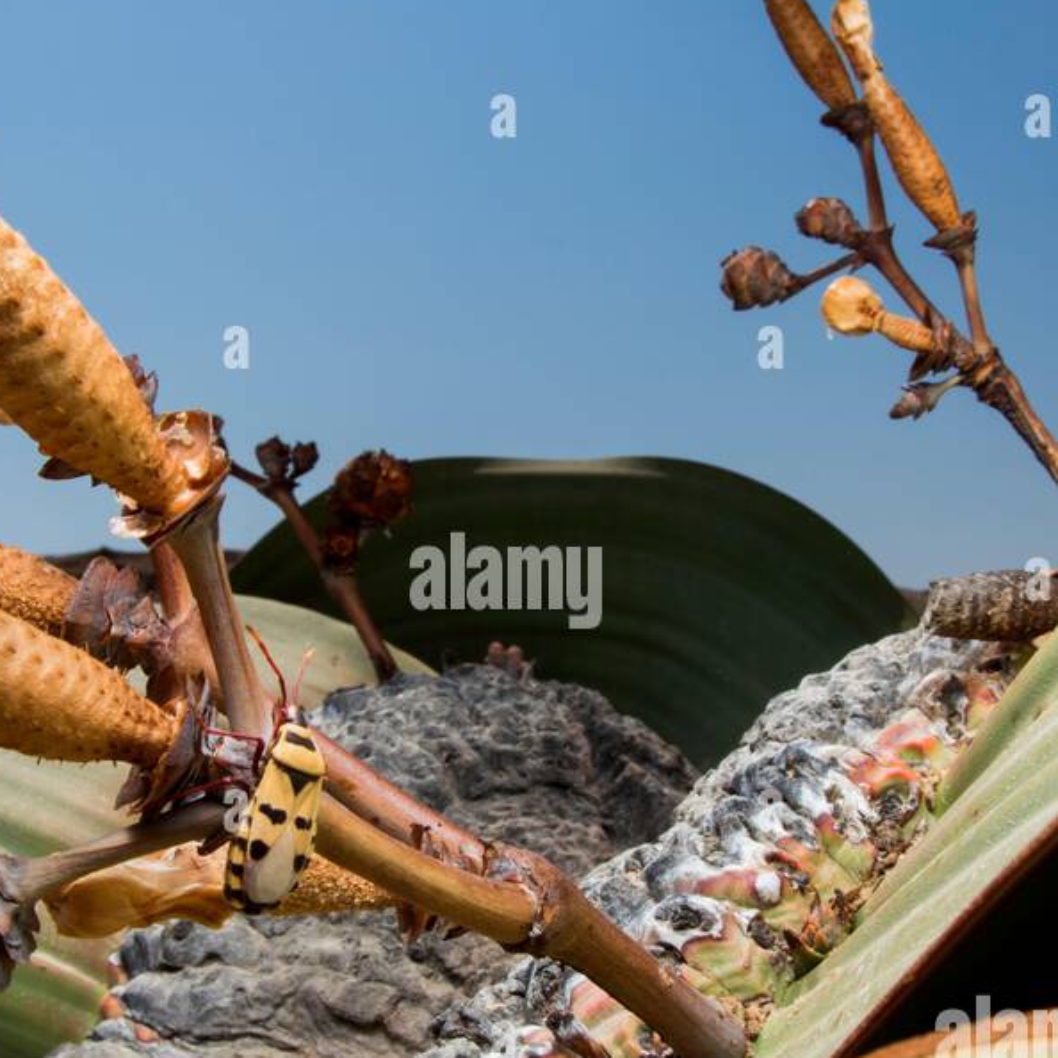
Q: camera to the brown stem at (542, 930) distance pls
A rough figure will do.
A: approx. 22 centimeters
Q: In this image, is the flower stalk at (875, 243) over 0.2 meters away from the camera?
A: yes
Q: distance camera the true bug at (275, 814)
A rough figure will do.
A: approx. 19 centimeters
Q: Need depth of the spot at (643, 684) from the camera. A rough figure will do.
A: approx. 50 centimeters
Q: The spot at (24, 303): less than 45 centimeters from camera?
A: yes
